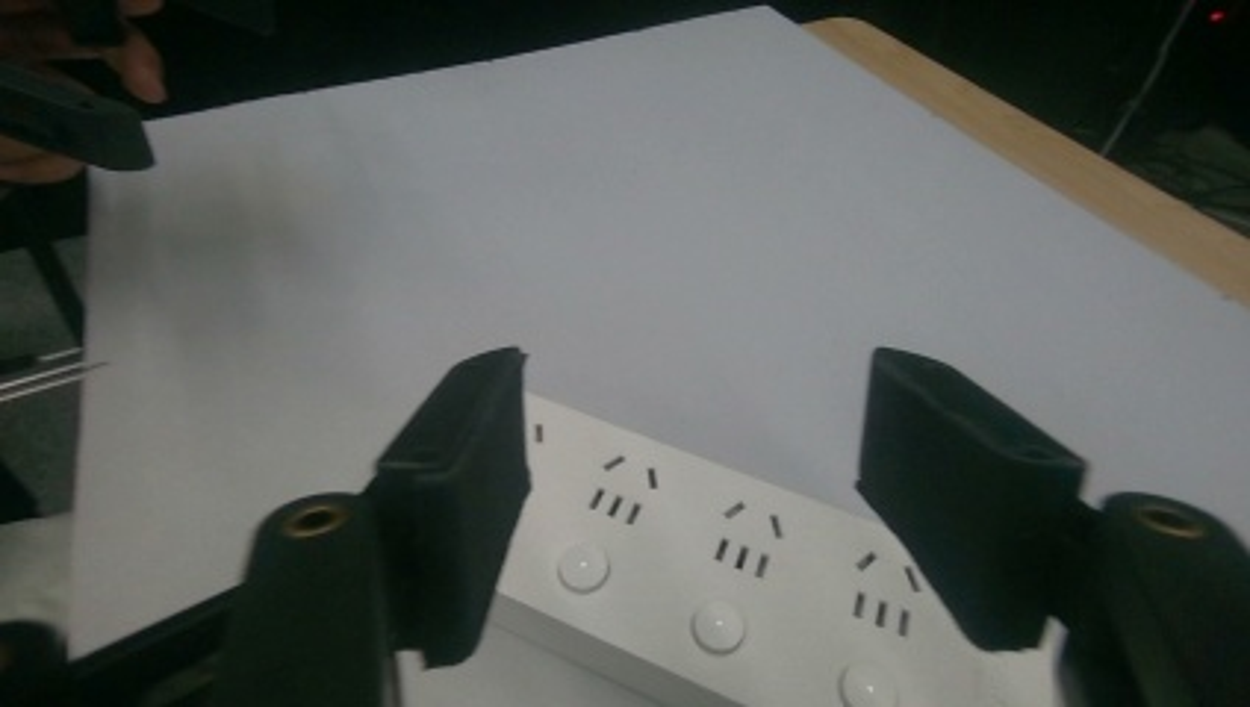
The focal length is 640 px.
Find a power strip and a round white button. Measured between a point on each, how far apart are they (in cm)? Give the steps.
Power strip: at (706, 584), depth: about 19.0 cm
Round white button: at (717, 625), depth: about 18.0 cm
Difference across the image: about 0.9 cm
Depth difference = 19.0 - 18.0 = 1.0 cm
Straight-line distance = sqrt(difference across the image^2 + depth difference^2) = sqrt(0.9^2 + 1.0^2) = 1.3 cm
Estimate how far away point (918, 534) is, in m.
0.085
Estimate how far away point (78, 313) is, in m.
0.357
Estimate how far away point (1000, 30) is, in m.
1.535
